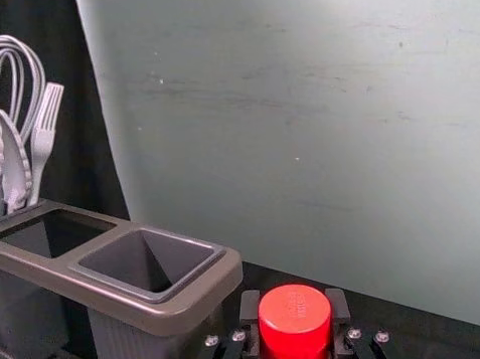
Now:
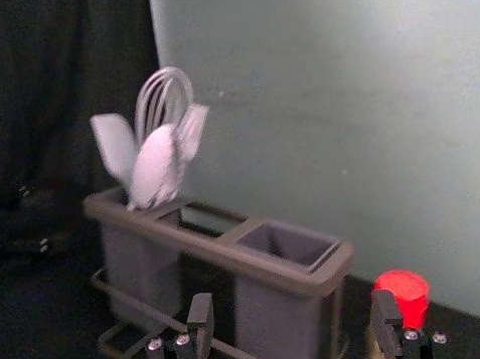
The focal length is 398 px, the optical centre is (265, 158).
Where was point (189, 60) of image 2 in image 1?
[124, 47]
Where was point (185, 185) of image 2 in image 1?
[130, 184]
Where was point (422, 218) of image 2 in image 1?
[382, 203]
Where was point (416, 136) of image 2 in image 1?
[368, 113]
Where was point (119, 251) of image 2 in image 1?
out of view
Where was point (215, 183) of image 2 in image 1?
[165, 180]
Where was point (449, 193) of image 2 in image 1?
[408, 173]
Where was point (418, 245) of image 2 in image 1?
[380, 232]
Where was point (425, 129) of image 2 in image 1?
[377, 105]
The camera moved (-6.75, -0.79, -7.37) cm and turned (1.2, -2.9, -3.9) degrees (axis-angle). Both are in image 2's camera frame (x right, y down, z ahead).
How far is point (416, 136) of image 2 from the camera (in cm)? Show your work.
Same point in image 1: (368, 113)
Lens distortion: small
With the camera's turn undone = (368, 113) rotated by (-1.2, 2.9, 3.9) degrees = (392, 129)
Disparity in x = 392 - 416 = -24 px
Pixels from centre = 392 - 265 = 127 px
Depth = (focal length · move right - pixels from centre · move ahead) / disparity = (398 · (-6.75) - 127 · (-7.37)) / (-24) = (-2686.5 - (-935.99)) / (-24) = -1750.51 / (-24) = 72.9 cm
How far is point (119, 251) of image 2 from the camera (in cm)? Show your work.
Same point in image 1: out of view, so can't triangulate
Depth ≈ 34.9 cm
